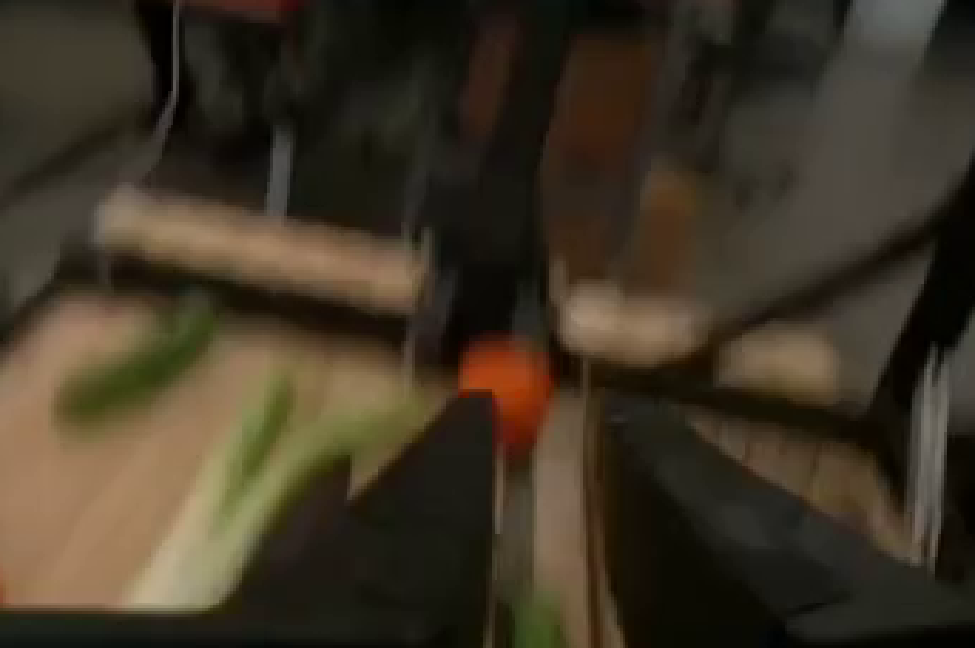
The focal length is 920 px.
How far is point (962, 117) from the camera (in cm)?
513.1
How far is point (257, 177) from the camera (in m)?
3.032
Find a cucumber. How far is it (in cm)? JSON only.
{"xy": [123, 382], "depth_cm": 68.3}
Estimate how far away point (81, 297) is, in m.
0.804
